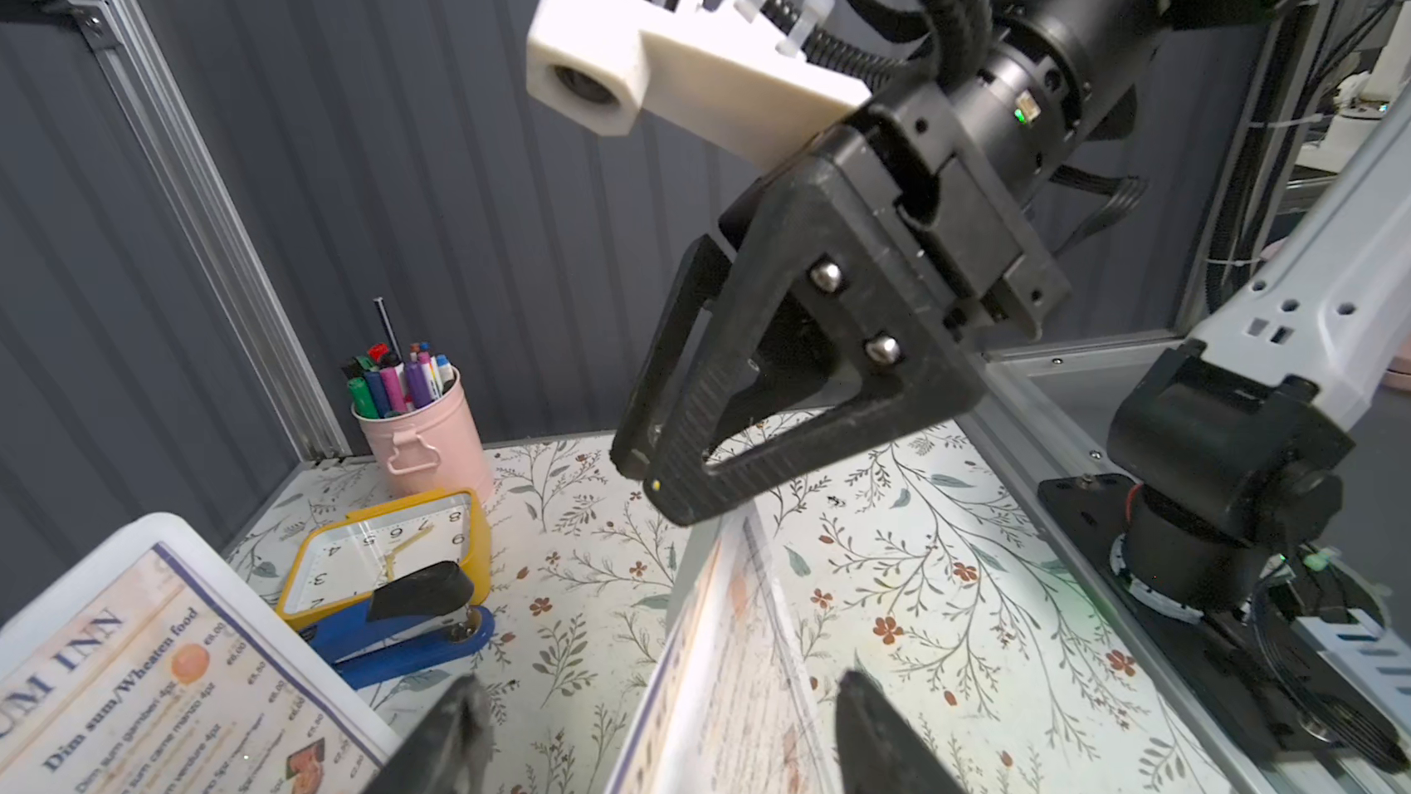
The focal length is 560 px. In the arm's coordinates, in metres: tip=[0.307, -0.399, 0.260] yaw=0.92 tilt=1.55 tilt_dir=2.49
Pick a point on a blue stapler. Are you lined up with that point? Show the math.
Blue stapler: pixel (412, 629)
Going straight down, the gripper lands at: (675, 774)
Gap right in the image ≈ -0.208 m
Gap up in the image ≈ 0.211 m
Image right, in the arm's axes = (cos(yaw), sin(yaw)) = (cos(0.92), sin(0.92)) = (0.606, 0.796)
Image up, in the arm's axes = (-sin(yaw), cos(yaw)) = (-0.796, 0.606)
Move = gap right × image right + gap up × image up = -0.208 × (0.606, 0.796) + 0.211 × (-0.796, 0.606) = (-0.294, -0.038) m
Target = tip + move = (0.307, -0.399) + (-0.294, -0.038) = (0.013, -0.437) m
Length of the move = √((-0.294)² + (-0.038)²) = 0.296 m
Lined up (within 0.02 m)? 0.296 ≥ 0.02, so no
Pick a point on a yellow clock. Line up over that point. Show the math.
Yellow clock: pixel (385, 551)
Going straight down, the gripper lands at: (675, 774)
Gap right in the image ≈ -0.256 m
Gap up in the image ≈ 0.285 m
Image right, in the arm's axes = (cos(yaw), sin(yaw)) = (cos(0.92), sin(0.92)) = (0.606, 0.796)
Image up, in the arm's axes = (-sin(yaw), cos(yaw)) = (-0.796, 0.606)
Move = gap right × image right + gap up × image up = -0.256 × (0.606, 0.796) + 0.285 × (-0.796, 0.606) = (-0.382, -0.031) m
Target = tip + move = (0.307, -0.399) + (-0.382, -0.031) = (-0.075, -0.430) m
Length of the move = √((-0.382)² + (-0.031)²) = 0.383 m
Lined up to begin with (within 0.02 m)? 0.383 ≥ 0.02, so no
